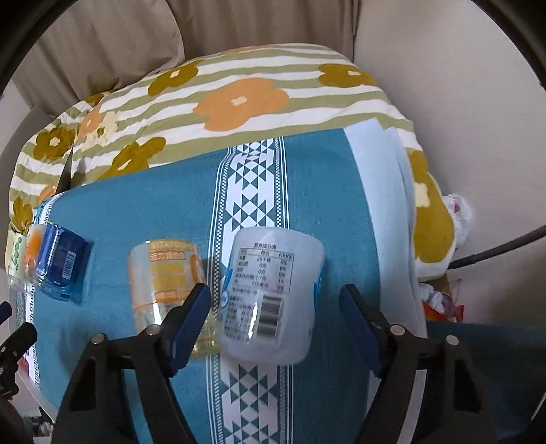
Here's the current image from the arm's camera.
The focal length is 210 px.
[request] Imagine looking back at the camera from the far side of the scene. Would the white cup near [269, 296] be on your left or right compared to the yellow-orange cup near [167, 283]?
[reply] left
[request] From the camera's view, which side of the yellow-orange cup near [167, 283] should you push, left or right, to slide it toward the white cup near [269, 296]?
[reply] left
